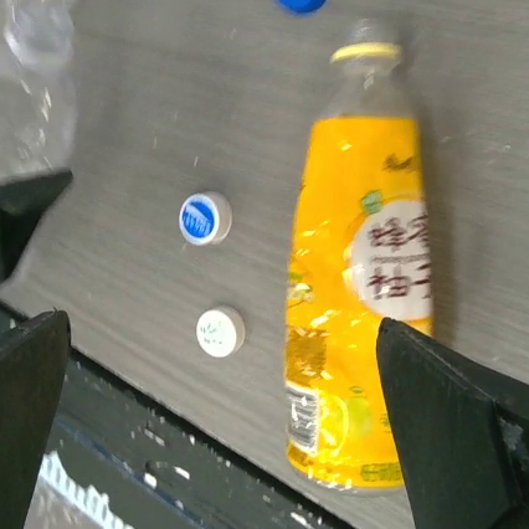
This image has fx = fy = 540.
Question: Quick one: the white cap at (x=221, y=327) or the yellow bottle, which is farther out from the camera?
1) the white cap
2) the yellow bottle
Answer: 1

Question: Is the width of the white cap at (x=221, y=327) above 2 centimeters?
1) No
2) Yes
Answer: 2

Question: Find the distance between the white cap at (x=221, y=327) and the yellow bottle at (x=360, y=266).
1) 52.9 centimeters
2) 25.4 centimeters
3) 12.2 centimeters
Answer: 3

